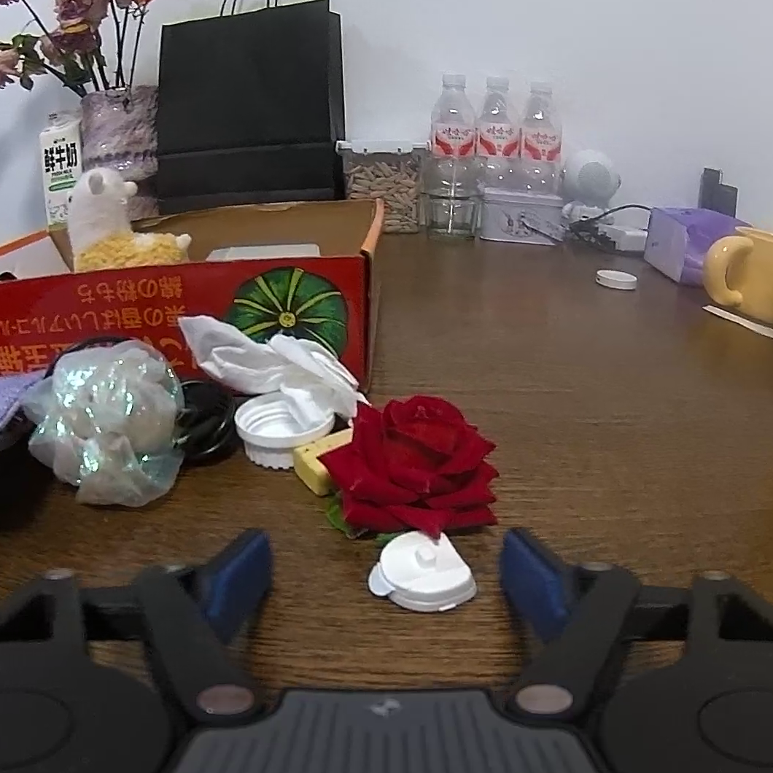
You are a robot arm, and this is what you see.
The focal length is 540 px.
**Hauling the white cap seen at (424, 575) over to the yellow mug, which side of the white cap seen at (424, 575) is the trailing side, left or right?
Options: right | left**
left

**To make the red rose seen at (413, 469) bump the yellow mug by a sideways shove, should the shove go leftward or rightward, as the camera sees it?
Options: rightward | leftward**
rightward

